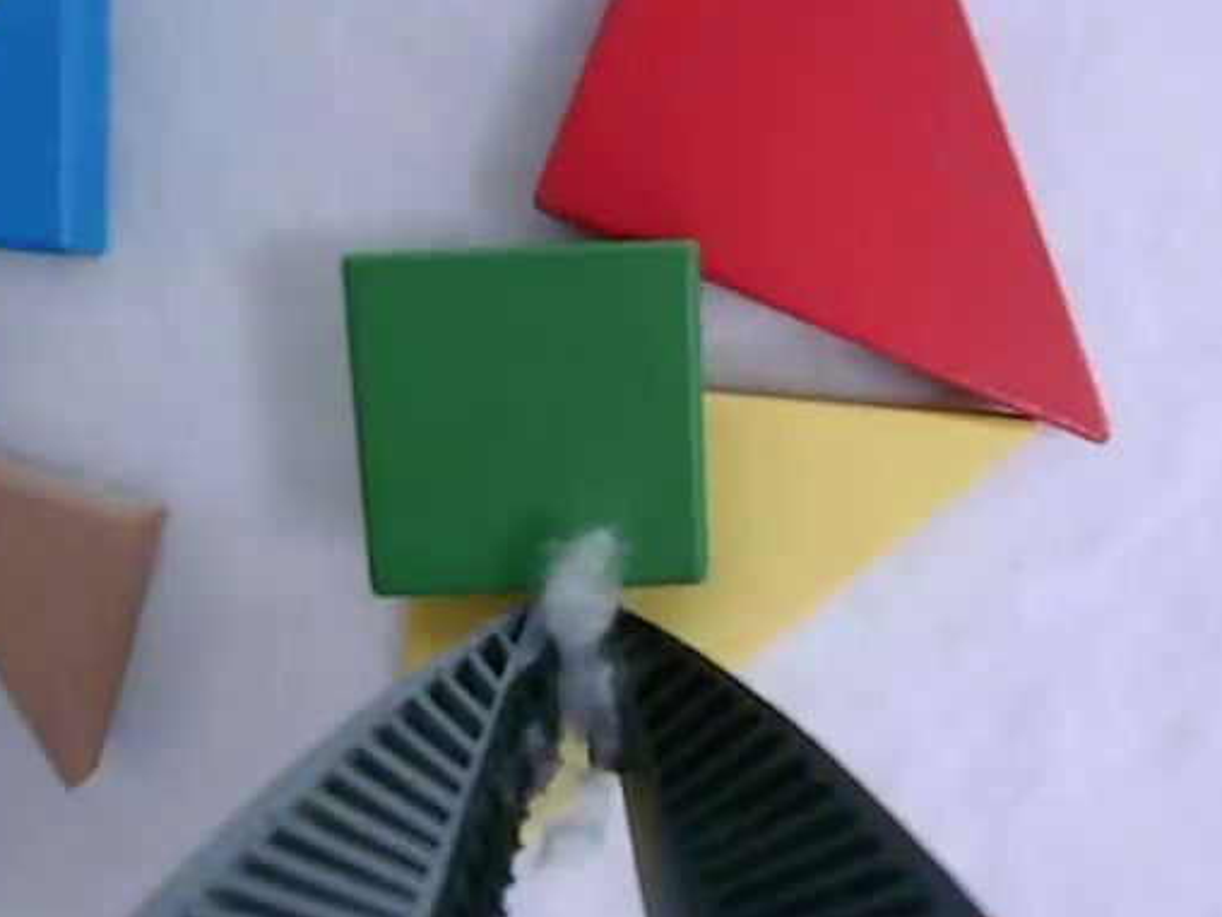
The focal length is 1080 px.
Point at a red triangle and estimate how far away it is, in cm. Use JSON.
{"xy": [780, 104], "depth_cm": 10.8}
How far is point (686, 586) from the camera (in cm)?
11.6
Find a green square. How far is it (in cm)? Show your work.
Location: (530, 374)
Edge pixels: (359, 426), (700, 409)
Size in the image = √((700 − 359)² + (426 − 409)²) = 341 px
Real size ≈ 3.2 cm
Depth = focal length × real size ÷ size in the image = 1080 × 3.2 ÷ 341 = 10.1 cm
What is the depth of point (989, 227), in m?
0.109
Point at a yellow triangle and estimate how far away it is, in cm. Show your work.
Location: (819, 487)
Edge pixels: (735, 395), (868, 563)
Size in the image = √((868 − 735)² + (563 − 395)²) = 214 px
Real size ≈ 2.3 cm
Depth = focal length × real size ÷ size in the image = 1080 × 2.3 ÷ 214 = 11.6 cm
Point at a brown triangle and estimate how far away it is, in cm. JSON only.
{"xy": [42, 554], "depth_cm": 11.9}
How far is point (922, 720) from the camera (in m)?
0.127
